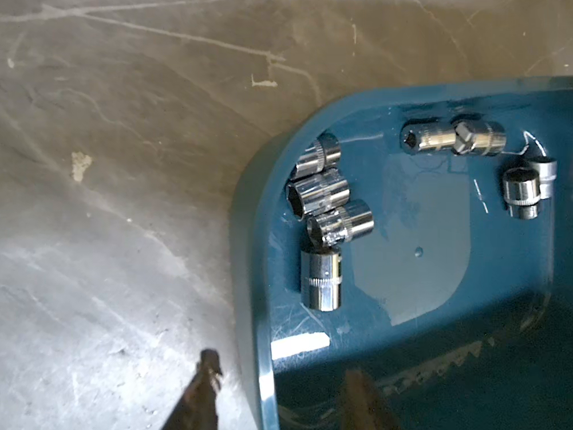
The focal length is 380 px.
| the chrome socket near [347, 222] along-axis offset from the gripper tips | 89 mm |
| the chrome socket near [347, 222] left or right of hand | Right |
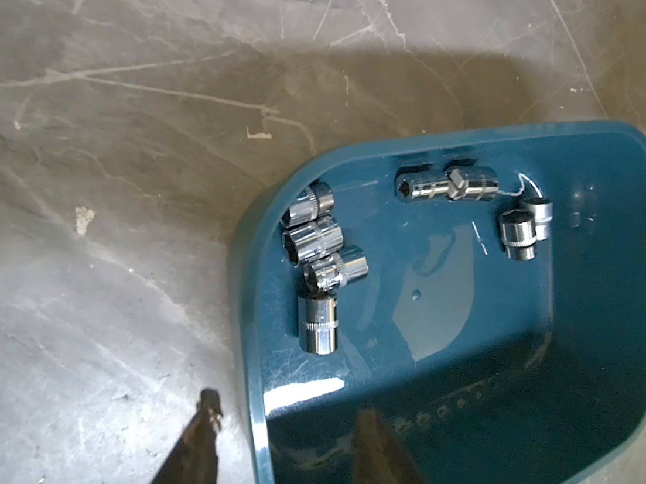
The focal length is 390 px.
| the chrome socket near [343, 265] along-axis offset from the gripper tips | 97 mm |
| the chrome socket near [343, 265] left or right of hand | Right |
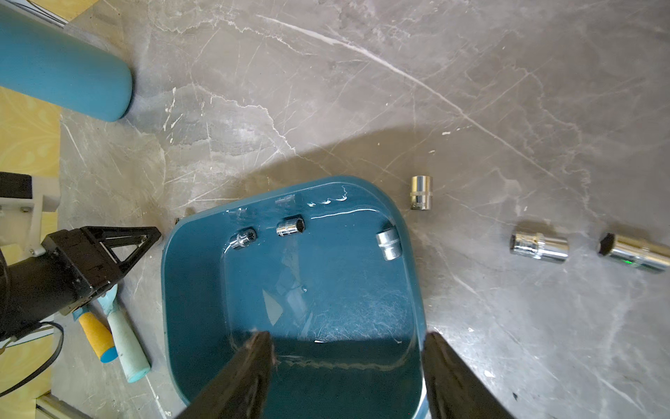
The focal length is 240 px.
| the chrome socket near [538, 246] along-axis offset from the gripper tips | 69 mm |
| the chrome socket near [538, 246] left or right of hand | Right |
